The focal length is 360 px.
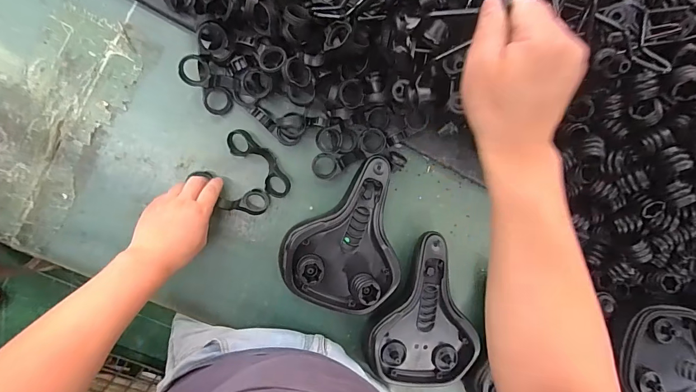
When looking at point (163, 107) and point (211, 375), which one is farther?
point (163, 107)

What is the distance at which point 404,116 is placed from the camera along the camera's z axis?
1.942 ft

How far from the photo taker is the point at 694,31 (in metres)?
0.503

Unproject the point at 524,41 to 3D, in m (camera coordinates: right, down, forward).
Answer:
(0.126, -0.111, 0.256)

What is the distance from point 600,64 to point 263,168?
506 millimetres

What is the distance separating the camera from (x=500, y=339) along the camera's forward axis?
0.314 meters

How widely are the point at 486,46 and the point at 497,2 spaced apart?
0.043 meters

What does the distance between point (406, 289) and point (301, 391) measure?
0.297 m

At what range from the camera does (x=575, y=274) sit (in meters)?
0.286

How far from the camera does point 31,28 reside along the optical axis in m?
0.522

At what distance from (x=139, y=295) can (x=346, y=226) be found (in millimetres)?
287

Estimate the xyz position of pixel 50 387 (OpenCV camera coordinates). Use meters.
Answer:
(-0.259, 0.167, 0.312)

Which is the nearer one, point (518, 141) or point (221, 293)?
point (518, 141)

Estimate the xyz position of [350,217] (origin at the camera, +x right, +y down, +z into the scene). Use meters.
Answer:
(0.004, 0.033, 0.556)

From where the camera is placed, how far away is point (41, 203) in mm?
534

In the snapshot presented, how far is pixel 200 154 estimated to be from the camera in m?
0.569

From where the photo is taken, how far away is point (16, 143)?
0.531m

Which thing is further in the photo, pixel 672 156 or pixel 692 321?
pixel 692 321

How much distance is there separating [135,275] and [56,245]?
9.38 inches

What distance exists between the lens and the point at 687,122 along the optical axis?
0.516 metres

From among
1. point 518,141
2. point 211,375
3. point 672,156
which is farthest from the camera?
point 672,156

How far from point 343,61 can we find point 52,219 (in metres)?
0.501

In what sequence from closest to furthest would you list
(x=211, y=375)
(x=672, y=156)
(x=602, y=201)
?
(x=211, y=375) → (x=672, y=156) → (x=602, y=201)
